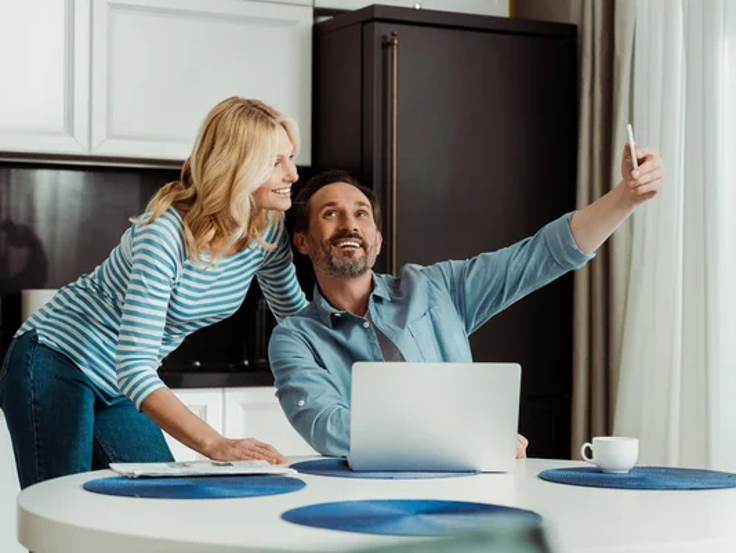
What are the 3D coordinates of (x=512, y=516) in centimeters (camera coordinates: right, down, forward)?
(16, 26, 130)

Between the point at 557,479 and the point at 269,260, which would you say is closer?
the point at 557,479

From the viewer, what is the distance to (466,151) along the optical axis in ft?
12.0

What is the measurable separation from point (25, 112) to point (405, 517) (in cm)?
257

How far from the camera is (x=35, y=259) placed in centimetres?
383

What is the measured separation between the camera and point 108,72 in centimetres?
355

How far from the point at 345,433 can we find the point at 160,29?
1.97m

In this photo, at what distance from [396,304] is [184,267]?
0.42 meters

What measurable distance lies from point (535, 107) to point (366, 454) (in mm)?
2290

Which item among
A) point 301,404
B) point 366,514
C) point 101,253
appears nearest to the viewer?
point 366,514

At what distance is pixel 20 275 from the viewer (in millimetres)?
3815

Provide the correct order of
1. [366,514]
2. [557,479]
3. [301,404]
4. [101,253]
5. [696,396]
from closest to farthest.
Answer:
[366,514] → [557,479] → [301,404] → [696,396] → [101,253]

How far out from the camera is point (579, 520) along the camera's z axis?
4.22 feet

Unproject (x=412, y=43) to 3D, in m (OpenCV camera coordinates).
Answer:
(0.13, -0.70, 3.59)

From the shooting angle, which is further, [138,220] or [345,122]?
[345,122]

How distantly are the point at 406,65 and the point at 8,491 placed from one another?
1.66 meters

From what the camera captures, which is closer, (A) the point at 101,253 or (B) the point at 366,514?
(B) the point at 366,514

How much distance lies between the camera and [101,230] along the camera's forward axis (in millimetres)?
3916

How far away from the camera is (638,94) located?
11.4 feet

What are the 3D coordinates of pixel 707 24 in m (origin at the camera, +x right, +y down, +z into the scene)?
(0.93, -0.69, 3.27)

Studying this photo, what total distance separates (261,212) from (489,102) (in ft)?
5.19

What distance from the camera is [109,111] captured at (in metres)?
3.56

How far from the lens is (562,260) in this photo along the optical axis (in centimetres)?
231
